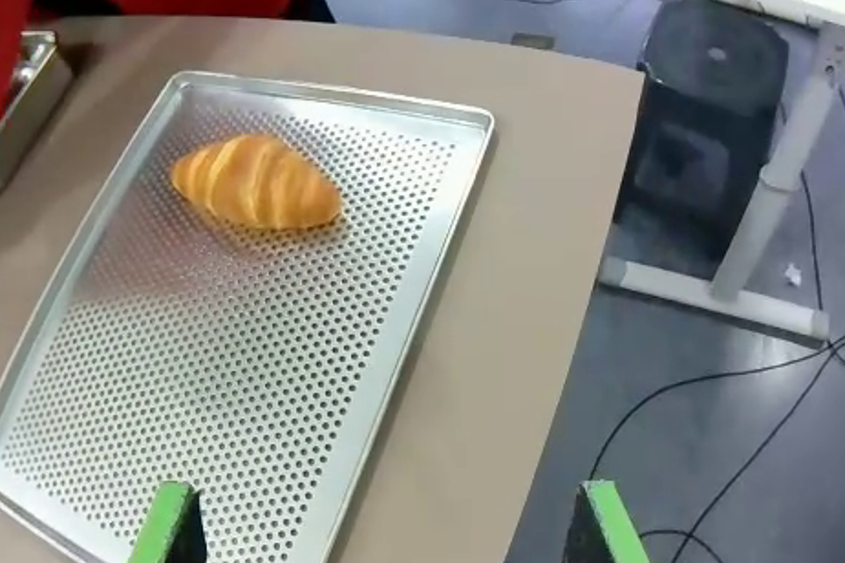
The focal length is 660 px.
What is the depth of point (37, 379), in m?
0.476
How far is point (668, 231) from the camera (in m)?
1.349
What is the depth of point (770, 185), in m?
0.862
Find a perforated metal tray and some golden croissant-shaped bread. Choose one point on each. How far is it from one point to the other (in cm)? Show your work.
Perforated metal tray: at (216, 357), depth ≈ 44.9 cm
Golden croissant-shaped bread: at (249, 180), depth ≈ 45.1 cm
Offset across the image ≈ 12.6 cm
Depth offset = 45.1 - 44.9 = 0.2 cm
Distance = sqrt(offset across the image^2 + depth offset^2) = sqrt(12.6^2 + 0.2^2) = 12.6 cm
